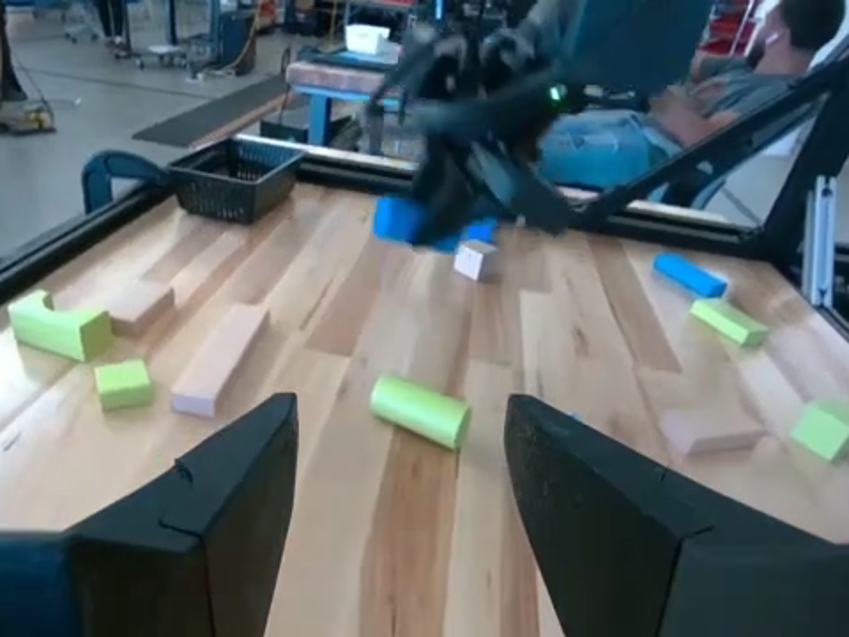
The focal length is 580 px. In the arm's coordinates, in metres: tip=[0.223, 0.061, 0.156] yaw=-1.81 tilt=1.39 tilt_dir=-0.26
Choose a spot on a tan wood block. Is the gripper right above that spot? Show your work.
Tan wood block: pixel (204, 381)
Where the gripper would land: below the picture
Offset right in the picture ≈ -0.099 m
Offset up in the picture ≈ 0.228 m
Picture right, in the arm's axes = (cos(yaw), sin(yaw)) = (cos(-1.81), sin(-1.81)) = (-0.237, -0.972)
Picture up, in the arm's axes = (-sin(yaw), cos(yaw)) = (0.972, -0.237)
Move = offset right × picture right + offset up × picture up = -0.099 × (-0.237, -0.972) + 0.228 × (0.972, -0.237) = (0.245, 0.042) m
Target = tip + move = (0.223, 0.061) + (0.245, 0.042) = (0.468, 0.103) m
Length of the move = √(0.245² + 0.042²) = 0.249 m
Lined up (within 0.02 m)? 0.249 ≥ 0.02, so no
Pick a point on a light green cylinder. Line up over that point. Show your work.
Light green cylinder: pixel (409, 404)
Where the gripper would land: below the picture
Offset right in the picture ≈ 0.037 m
Offset up in the picture ≈ 0.208 m
Picture right, in the arm's axes = (cos(yaw), sin(yaw)) = (cos(-1.81), sin(-1.81)) = (-0.237, -0.972)
Picture up, in the arm's axes = (-sin(yaw), cos(yaw)) = (0.972, -0.237)
Move = offset right × picture right + offset up × picture up = 0.037 × (-0.237, -0.972) + 0.208 × (0.972, -0.237) = (0.193, -0.085) m
Target = tip + move = (0.223, 0.061) + (0.193, -0.085) = (0.416, -0.024) m
Length of the move = √(0.193² + (-0.085)²) = 0.211 m
Lined up before moving (within 0.02 m)? 0.211 ≥ 0.02, so no
